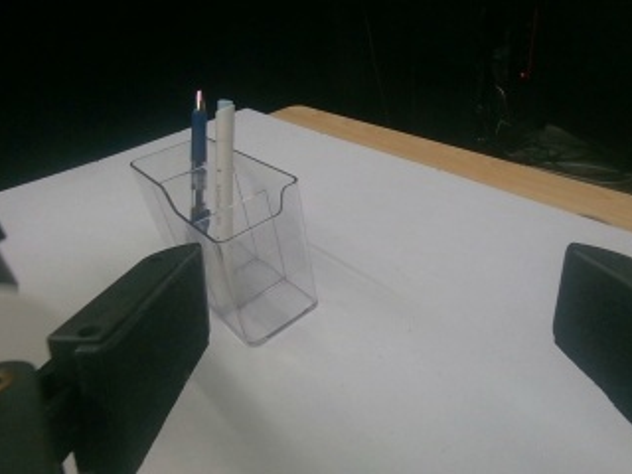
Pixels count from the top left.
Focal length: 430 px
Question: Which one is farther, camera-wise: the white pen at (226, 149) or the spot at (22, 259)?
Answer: I'd go with the spot at (22, 259).

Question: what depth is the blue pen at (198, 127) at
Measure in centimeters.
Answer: The depth is 33 cm.

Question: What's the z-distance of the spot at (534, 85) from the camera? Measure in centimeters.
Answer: 200 cm from the camera.

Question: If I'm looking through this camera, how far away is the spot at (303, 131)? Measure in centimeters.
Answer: It's roughly 62 cm from the lens.

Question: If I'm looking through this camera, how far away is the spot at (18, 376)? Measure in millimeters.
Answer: Maybe 56 mm.

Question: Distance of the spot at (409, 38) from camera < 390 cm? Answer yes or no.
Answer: yes

